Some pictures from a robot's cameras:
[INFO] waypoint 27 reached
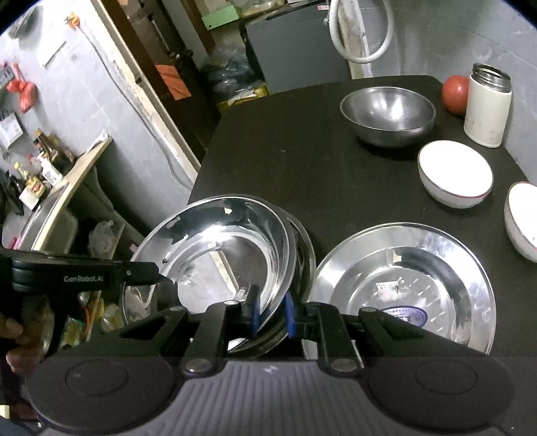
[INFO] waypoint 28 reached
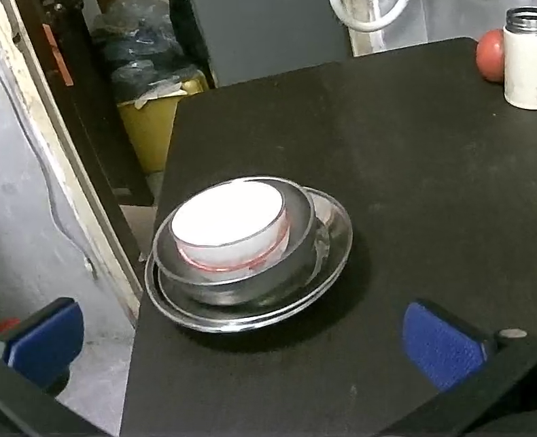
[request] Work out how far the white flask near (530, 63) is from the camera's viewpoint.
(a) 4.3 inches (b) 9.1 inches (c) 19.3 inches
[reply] c
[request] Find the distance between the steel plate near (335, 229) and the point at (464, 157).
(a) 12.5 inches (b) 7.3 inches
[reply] b
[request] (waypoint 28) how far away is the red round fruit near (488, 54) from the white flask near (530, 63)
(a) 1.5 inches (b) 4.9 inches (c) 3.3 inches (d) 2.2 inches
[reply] c
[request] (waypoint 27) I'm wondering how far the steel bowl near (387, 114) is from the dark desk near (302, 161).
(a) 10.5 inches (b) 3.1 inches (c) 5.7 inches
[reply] c
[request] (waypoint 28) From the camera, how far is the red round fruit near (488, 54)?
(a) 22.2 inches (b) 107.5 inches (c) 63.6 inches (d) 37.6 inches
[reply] a
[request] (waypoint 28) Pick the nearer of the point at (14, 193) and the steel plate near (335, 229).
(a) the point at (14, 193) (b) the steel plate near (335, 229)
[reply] b
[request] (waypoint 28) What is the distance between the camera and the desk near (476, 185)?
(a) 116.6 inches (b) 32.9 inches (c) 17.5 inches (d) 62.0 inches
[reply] c
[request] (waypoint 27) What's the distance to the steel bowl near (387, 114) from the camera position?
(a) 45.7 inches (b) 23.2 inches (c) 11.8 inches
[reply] c
